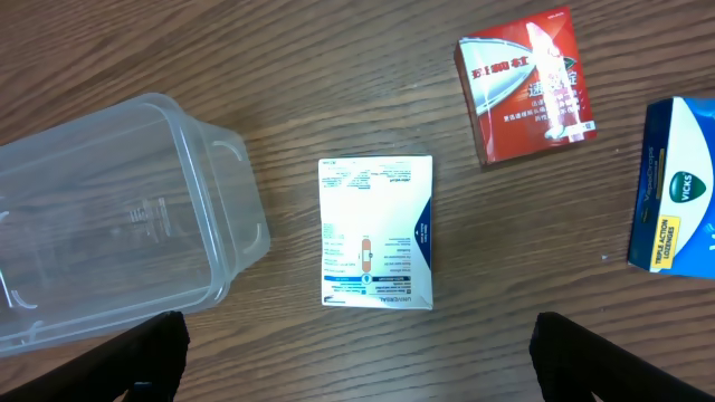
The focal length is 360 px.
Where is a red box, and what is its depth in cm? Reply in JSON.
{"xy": [525, 83], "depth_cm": 23.7}
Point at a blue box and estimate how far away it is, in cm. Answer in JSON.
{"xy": [676, 183], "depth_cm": 22.7}
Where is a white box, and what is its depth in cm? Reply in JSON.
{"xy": [375, 232], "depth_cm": 25.7}
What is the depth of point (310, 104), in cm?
29.6
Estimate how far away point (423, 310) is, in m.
0.291
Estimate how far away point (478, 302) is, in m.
0.282
